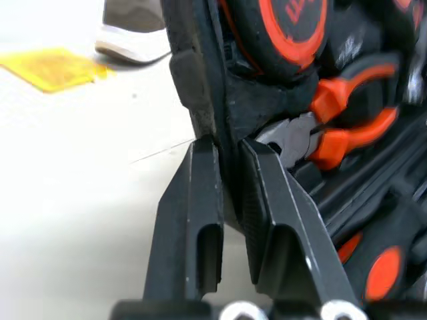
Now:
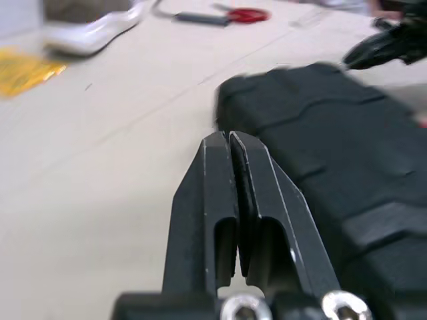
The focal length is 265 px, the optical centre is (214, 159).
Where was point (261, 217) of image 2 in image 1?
on the gripper
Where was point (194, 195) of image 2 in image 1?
on the gripper
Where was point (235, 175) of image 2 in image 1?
on the gripper
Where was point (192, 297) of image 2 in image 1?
on the gripper
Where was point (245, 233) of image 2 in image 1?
on the gripper
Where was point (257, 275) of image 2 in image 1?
on the gripper
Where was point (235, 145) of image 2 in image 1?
on the gripper
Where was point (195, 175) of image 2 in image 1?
on the gripper
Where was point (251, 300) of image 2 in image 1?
on the gripper
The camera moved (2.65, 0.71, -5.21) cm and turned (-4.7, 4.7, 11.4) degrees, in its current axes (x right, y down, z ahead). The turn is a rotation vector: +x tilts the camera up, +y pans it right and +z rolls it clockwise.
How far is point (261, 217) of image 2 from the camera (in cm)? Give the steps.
Match in image 1: it moves with the camera, so can't triangulate
Depth ≈ 5.8 cm
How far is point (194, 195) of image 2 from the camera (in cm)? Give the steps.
Match in image 1: it moves with the camera, so can't triangulate
Depth ≈ 6.4 cm
